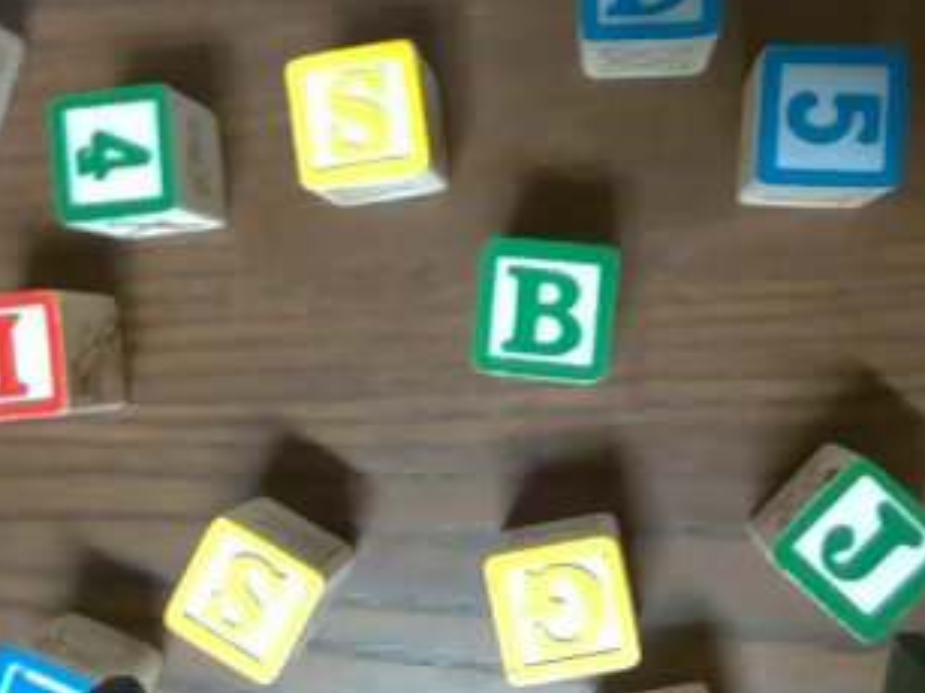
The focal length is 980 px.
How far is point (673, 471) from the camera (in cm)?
24.4
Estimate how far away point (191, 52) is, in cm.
25.5
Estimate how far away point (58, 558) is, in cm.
26.4
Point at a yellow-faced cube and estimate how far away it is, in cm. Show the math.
Location: (555, 573)
Endpoints: (496, 614), (629, 588)
Size in the image = sqrt((629 - 496)^2 + (614 - 588)^2) = 136 px
True size ≈ 3.0 cm
Distance = focal length * true size / size in the image = 980 * 3.0 / 136 = 21.6 cm
